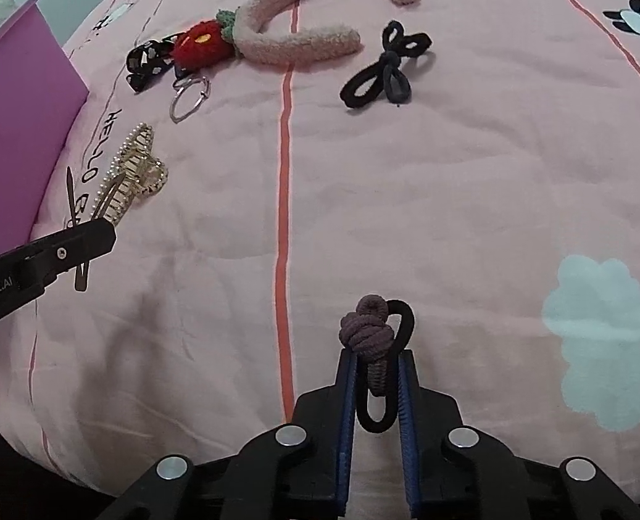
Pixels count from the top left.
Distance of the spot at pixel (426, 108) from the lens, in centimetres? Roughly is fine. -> 20 cm or so.
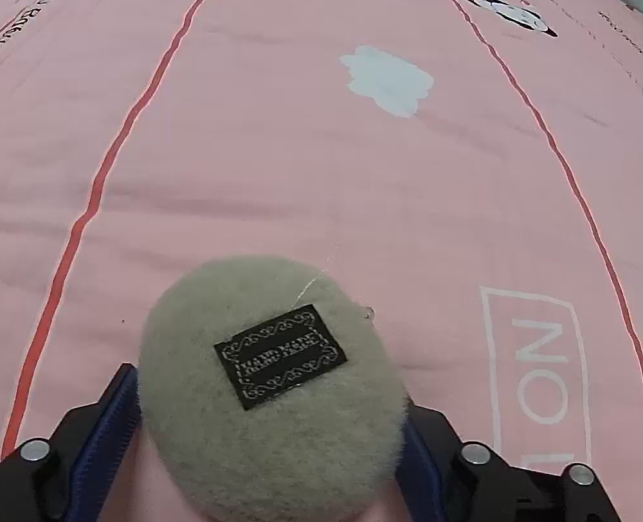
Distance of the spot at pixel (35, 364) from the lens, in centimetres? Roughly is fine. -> 11 cm or so.
